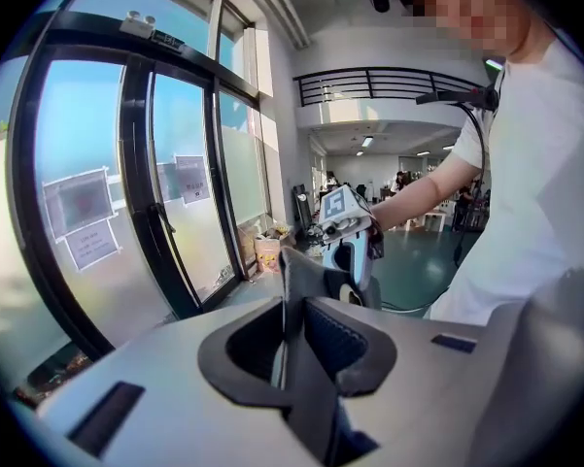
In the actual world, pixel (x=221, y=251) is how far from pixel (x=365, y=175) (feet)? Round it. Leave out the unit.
18
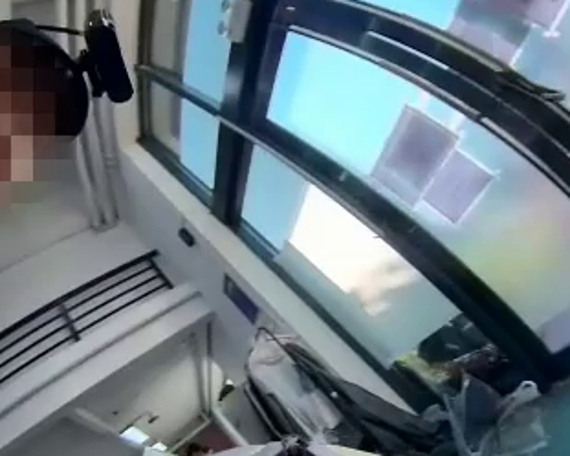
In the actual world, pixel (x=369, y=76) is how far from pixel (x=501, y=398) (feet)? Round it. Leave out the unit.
5
